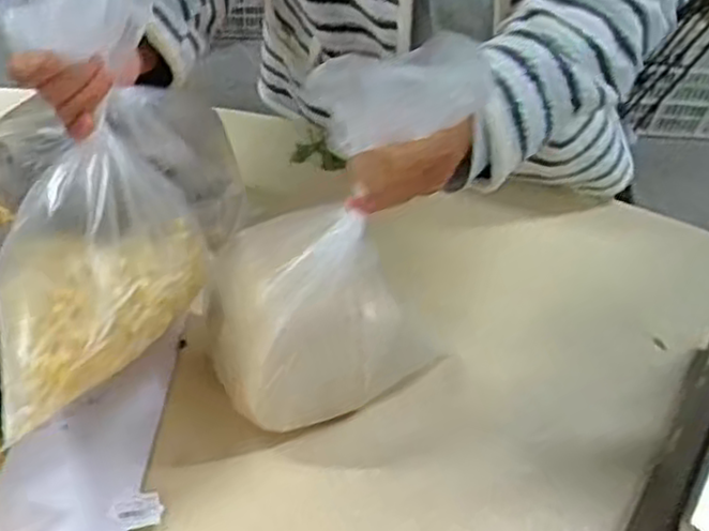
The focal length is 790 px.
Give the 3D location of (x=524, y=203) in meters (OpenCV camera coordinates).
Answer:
(0.185, -0.067, 0.892)

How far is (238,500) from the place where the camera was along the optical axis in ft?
2.148

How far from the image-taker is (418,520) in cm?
66.2

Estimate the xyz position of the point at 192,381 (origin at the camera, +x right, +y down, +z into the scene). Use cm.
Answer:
(-14.8, 10.6, 71.2)

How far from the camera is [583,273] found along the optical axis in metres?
0.874

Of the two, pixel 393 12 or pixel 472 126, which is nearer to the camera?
pixel 472 126

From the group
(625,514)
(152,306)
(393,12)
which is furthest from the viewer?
(393,12)

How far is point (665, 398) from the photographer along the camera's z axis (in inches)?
30.67

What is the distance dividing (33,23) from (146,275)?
0.198 metres

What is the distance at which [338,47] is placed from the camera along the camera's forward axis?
2.570ft

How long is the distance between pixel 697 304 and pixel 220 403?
502 millimetres

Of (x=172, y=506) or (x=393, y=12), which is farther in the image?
(x=393, y=12)

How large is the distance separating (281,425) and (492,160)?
0.928ft

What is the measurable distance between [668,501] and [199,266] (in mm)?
405

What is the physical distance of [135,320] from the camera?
598mm

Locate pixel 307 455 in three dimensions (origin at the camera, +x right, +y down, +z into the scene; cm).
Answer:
(-4.1, 16.6, 68.7)

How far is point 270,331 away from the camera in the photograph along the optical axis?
0.618 meters

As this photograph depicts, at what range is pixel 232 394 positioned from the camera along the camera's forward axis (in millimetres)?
674

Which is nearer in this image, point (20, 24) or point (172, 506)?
point (20, 24)

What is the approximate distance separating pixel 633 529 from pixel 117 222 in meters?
0.463

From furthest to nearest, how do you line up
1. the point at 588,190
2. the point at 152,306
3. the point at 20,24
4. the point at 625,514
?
the point at 588,190 > the point at 625,514 > the point at 152,306 > the point at 20,24

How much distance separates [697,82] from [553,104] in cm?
179.6

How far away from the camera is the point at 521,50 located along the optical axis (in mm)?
599
